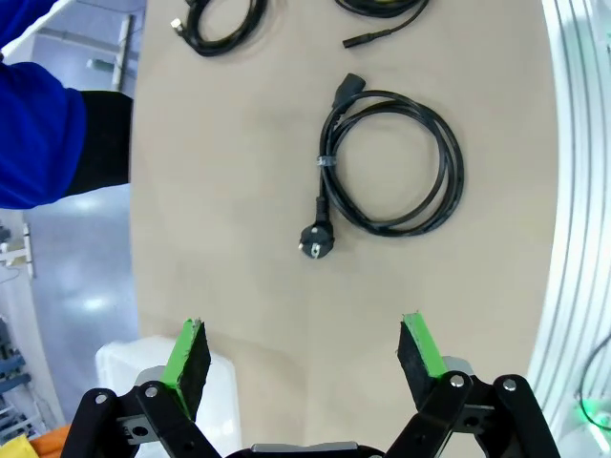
Q: Is the surface at x=358, y=206 or is the surface at x=77, y=42 the farther one from the camera? Return JSON.
A: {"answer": "surface at x=77, y=42"}
Q: Tell me how far it is between the surface at x=383, y=261 and the surface at x=592, y=334. (Unit: millimetres) Return JSON.
A: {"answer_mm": 397}
Q: What distance separates the surface at x=378, y=17 from the camera? (Unit: millimetres) Return JSON.
A: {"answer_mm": 342}
Q: Next, the distance between the surface at x=378, y=17 and the surface at x=34, y=233. (Unit: millimetres) Return JSON.
A: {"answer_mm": 3028}
